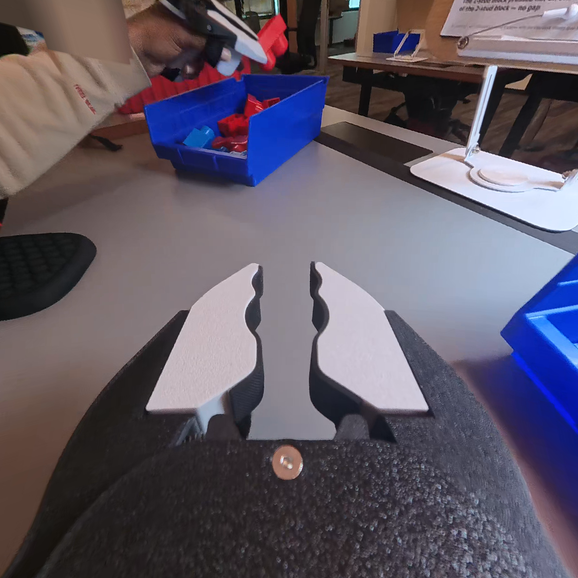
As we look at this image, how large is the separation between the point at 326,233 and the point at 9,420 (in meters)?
0.33

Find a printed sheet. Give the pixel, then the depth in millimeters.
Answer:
(524, 7), 267 millimeters

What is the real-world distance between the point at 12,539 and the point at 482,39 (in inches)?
23.12

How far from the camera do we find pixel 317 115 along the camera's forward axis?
0.51 meters

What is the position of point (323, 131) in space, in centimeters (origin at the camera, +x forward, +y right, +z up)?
(58.2, 8.0, 36.5)

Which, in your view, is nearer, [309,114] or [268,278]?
[268,278]

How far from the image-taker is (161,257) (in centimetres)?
31.1

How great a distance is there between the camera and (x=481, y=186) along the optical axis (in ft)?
1.24

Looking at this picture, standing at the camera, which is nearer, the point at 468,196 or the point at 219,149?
the point at 468,196

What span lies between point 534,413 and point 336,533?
0.22 metres

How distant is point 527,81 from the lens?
2.65 metres

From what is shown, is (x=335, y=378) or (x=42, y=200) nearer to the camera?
(x=335, y=378)

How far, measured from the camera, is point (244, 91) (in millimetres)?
580

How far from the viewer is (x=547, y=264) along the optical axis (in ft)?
0.89

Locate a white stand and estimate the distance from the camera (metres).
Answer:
(497,188), 0.365 metres

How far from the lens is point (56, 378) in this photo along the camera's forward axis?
0.21m

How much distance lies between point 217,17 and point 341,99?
159.97 inches

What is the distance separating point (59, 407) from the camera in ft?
0.64

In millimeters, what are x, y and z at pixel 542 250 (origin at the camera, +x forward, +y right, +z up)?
(287, 283, 44)

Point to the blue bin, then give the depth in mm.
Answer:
[279, 136], 416 mm
